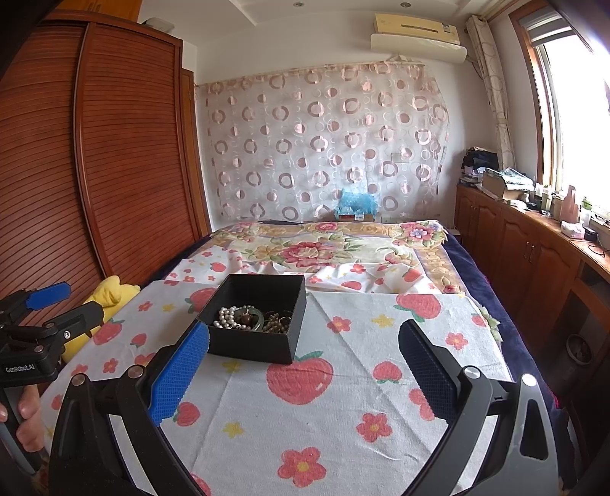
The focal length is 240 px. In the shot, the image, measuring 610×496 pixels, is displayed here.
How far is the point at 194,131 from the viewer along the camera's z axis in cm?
189.8

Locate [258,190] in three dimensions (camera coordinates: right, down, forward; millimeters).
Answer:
(-441, -640, 2180)

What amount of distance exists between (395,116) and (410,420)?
212.2cm

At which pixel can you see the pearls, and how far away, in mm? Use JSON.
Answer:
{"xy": [228, 317], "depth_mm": 318}

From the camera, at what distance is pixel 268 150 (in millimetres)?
1988

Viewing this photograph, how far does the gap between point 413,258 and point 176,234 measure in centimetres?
127.4

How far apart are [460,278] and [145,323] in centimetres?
107.8

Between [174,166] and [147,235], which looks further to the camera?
[174,166]

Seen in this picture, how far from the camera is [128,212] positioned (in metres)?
0.841

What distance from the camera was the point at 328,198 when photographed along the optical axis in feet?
6.944

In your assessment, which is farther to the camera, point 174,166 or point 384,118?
point 384,118

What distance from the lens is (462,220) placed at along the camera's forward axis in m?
1.761

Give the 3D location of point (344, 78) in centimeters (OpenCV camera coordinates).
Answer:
(35.0, -155.2, 157.9)

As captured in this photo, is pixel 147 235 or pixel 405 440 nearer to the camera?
pixel 405 440

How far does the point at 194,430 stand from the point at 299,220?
212.7cm

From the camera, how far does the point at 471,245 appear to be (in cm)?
161.6

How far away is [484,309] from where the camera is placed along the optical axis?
651 millimetres

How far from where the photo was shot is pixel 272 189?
2.147m
